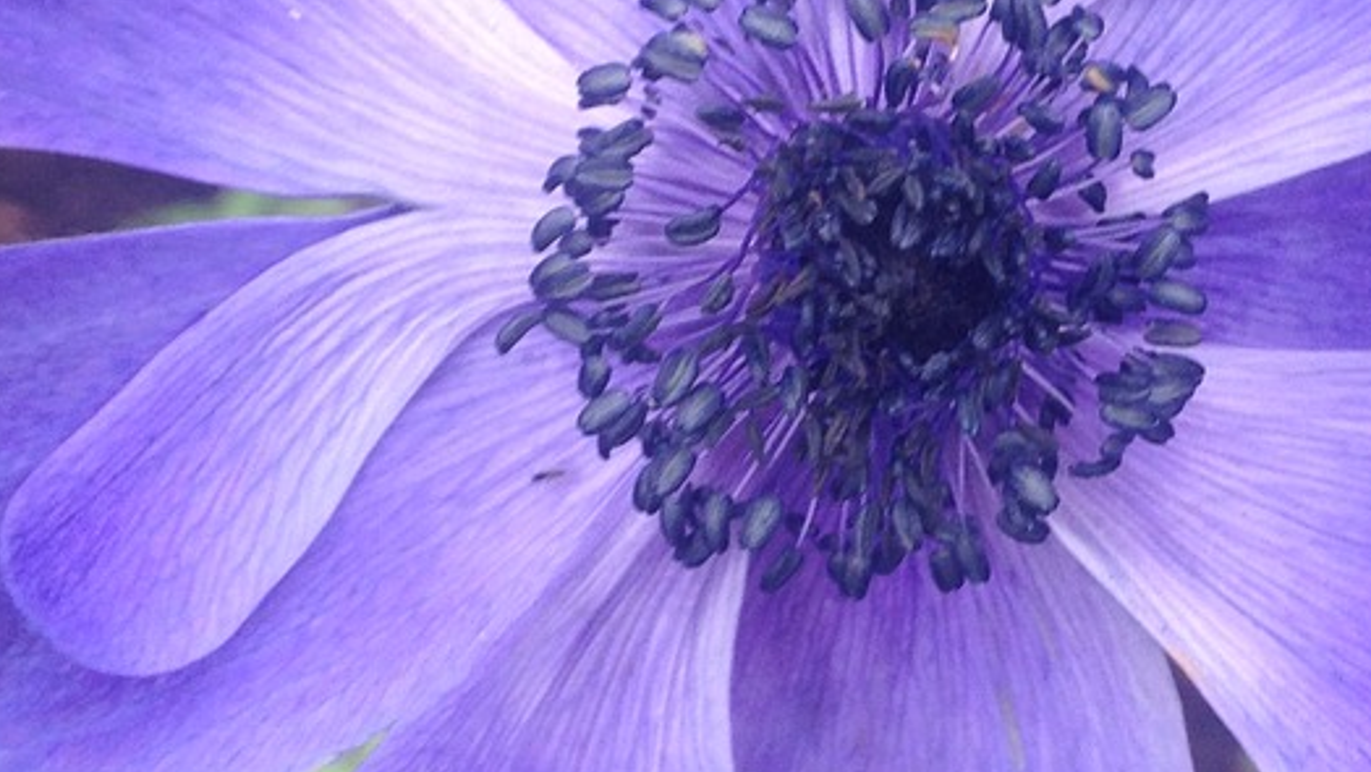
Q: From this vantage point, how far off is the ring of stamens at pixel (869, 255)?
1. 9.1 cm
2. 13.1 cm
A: 2
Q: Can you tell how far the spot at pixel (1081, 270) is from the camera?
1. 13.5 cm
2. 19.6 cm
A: 1
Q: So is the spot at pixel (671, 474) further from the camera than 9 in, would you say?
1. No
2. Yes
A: 1
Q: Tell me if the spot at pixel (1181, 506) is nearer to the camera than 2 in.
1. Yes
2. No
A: 2
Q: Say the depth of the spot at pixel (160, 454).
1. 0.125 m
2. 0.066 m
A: 1
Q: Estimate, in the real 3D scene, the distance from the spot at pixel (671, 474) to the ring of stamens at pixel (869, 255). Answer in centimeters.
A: 1.1 cm
